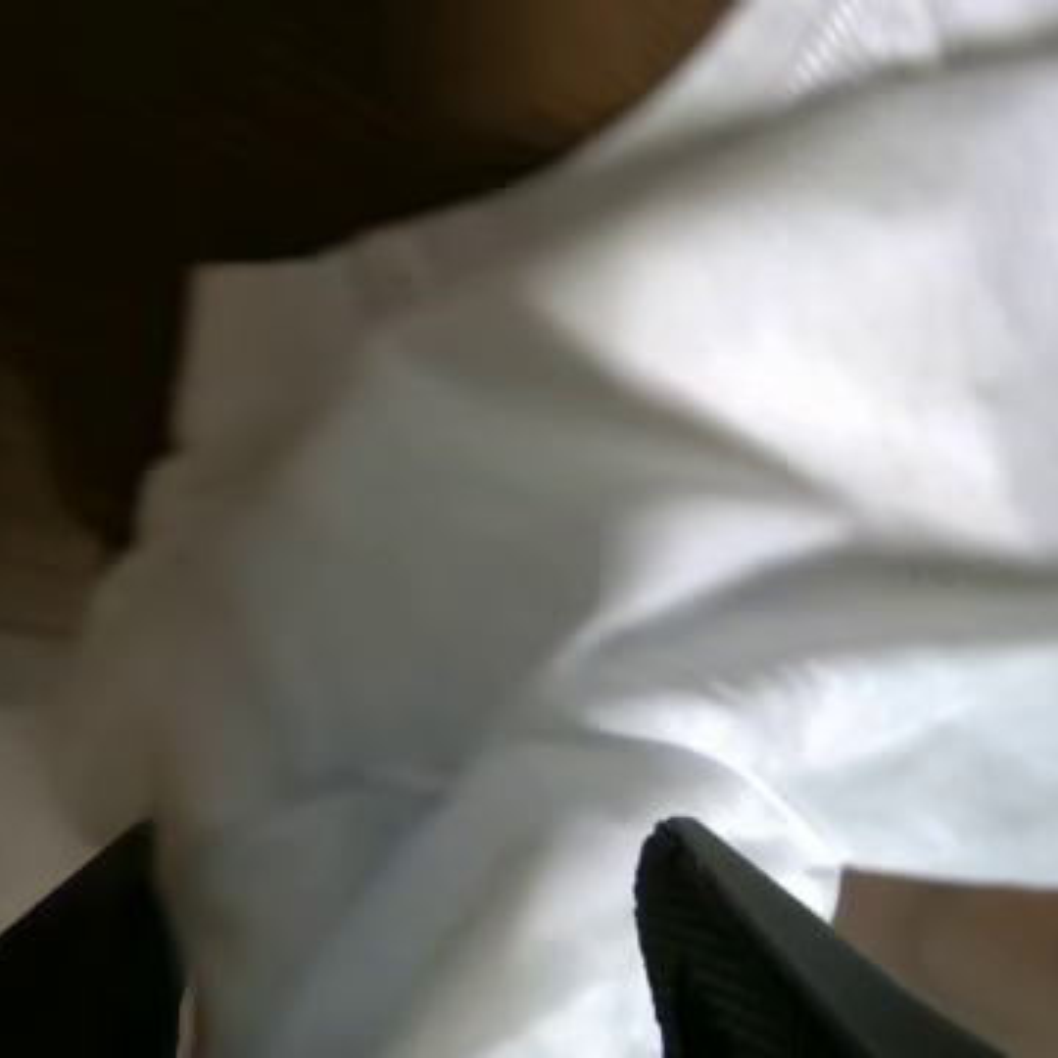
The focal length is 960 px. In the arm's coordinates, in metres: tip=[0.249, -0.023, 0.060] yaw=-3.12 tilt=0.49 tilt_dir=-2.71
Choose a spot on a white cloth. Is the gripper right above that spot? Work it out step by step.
White cloth: pixel (753, 489)
Where the gripper would land: (224, 629)
Error right in the picture ≈ 0.102 m
Error up in the picture ≈ 0.017 m
Picture right, in the arm's axes = (cos(yaw), sin(yaw)) = (cos(-3.12), sin(-3.12)) = (-1.000, -0.022)
Picture up, in the arm's axes = (-sin(yaw), cos(yaw)) = (0.022, -1.000)
Move = error right × picture right + error up × picture up = 0.102 × (-1.000, -0.022) + 0.017 × (0.022, -1.000) = (-0.102, -0.019) m
New position = tip + move = (0.249, -0.023) + (-0.102, -0.019) = (0.147, -0.042) m
Length of the move = √((-0.102)² + (-0.019)²) = 0.104 m
Lined up (within 0.02 m)? 0.104 ≥ 0.02, so no
